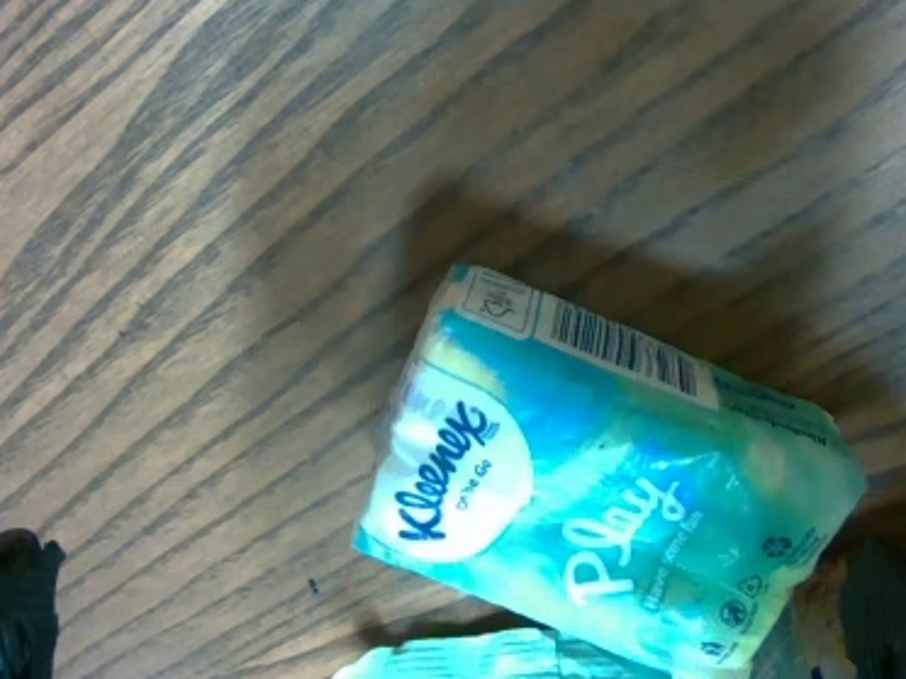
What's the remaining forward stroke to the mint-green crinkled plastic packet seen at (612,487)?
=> Roughly 1.2 inches.
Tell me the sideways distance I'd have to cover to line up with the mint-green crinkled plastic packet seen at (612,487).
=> 0.9 inches to the right.
